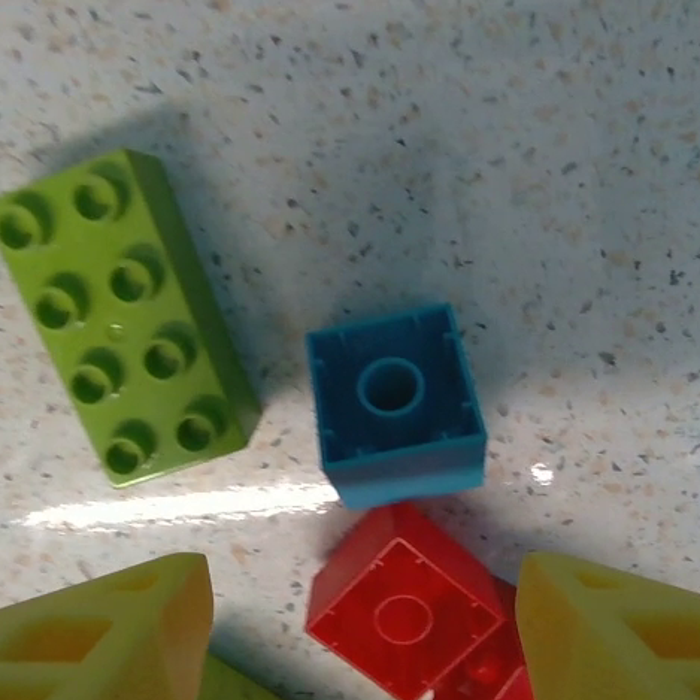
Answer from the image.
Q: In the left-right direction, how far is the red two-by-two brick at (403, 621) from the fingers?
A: right: 9 mm
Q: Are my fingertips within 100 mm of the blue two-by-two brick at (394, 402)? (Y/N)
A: Y
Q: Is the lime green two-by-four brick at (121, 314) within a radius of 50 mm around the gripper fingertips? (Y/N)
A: N
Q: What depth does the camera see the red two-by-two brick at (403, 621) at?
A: 126 mm
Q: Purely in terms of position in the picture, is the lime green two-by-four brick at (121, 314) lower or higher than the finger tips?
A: higher
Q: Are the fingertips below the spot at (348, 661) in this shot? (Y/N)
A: N
